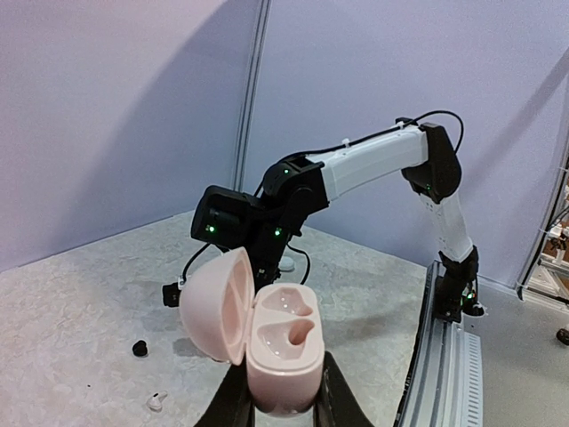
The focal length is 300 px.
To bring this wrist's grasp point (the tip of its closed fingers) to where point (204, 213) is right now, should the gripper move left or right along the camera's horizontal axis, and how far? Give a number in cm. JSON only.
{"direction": "left", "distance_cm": 9.1}

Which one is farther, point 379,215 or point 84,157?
point 379,215

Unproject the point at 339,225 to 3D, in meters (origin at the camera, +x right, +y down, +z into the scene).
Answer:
(0.184, 0.054, 0.965)

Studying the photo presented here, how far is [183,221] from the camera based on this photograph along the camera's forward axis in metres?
0.820

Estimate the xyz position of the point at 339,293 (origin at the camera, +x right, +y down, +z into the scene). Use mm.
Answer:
(120, 177, 615)

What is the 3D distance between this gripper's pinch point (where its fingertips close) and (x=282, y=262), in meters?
0.581

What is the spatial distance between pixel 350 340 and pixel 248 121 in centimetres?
82.1

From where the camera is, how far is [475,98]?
678 mm

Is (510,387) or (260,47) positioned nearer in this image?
(510,387)

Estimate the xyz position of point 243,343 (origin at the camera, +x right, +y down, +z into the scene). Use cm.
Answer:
(-1.0, 3.5, 7.4)

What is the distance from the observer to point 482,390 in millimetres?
360

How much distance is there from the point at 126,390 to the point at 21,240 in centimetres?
41.6

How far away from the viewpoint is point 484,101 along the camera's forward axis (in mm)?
666

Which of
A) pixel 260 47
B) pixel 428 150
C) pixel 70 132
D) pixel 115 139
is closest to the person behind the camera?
pixel 428 150

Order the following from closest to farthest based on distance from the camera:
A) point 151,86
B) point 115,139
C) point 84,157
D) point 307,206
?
point 307,206
point 84,157
point 115,139
point 151,86

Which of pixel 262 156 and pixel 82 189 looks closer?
pixel 82 189

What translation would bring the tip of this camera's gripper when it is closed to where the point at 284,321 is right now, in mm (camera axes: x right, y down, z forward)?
(0, -23, -15)

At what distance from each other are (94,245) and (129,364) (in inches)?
14.54

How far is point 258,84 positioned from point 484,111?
0.740 meters

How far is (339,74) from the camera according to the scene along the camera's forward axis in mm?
861

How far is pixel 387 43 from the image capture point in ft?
2.511

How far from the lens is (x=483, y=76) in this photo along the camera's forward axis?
65.0 cm

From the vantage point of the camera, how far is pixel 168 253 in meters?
0.648

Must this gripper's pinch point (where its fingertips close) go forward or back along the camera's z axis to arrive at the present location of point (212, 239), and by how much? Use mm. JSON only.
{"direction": "forward", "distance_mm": 260}

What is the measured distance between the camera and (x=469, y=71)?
2.186 ft

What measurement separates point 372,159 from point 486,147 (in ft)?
1.783

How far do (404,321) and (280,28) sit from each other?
0.959 meters
